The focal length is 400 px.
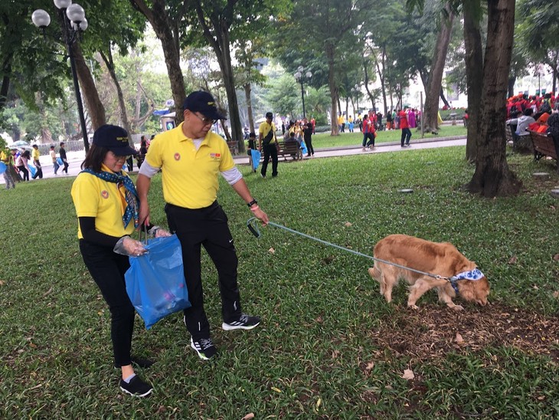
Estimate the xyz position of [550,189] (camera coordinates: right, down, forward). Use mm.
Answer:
(4791, -358, 7023)

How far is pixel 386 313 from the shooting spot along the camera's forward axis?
3.55 m

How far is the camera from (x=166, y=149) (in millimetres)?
2930

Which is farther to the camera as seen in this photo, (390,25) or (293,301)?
(390,25)

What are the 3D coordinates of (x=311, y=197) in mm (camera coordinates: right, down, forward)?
(683, -272, 8555)

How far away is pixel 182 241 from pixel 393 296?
2.07 meters

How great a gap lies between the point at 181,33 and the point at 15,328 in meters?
17.7

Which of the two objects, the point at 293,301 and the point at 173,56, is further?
the point at 173,56

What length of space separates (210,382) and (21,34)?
1159 cm

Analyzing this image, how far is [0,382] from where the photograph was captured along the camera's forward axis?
10.4 feet

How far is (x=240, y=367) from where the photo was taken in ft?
9.96

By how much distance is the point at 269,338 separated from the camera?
3.39m

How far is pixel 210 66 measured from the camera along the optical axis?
32.5 metres

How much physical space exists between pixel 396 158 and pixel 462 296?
1003cm

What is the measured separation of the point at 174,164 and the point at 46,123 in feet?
198

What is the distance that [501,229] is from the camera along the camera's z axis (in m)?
5.28

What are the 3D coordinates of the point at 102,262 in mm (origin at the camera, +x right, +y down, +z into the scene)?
(-1194, 353, 2680)

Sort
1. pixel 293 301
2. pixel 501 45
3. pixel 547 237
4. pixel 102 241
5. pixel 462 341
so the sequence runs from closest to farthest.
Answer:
1. pixel 102 241
2. pixel 462 341
3. pixel 293 301
4. pixel 547 237
5. pixel 501 45

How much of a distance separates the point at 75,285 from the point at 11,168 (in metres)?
16.7

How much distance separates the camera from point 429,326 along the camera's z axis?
3.28 meters

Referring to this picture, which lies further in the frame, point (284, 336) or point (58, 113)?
point (58, 113)

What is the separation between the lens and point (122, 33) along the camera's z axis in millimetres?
15617

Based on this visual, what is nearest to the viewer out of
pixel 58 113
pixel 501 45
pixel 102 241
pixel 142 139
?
pixel 102 241
